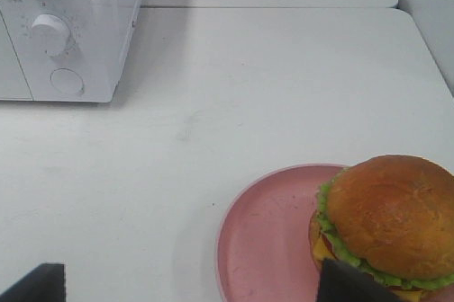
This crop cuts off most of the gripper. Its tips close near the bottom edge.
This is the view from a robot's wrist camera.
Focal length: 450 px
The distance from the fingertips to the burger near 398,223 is 9.4 inches.
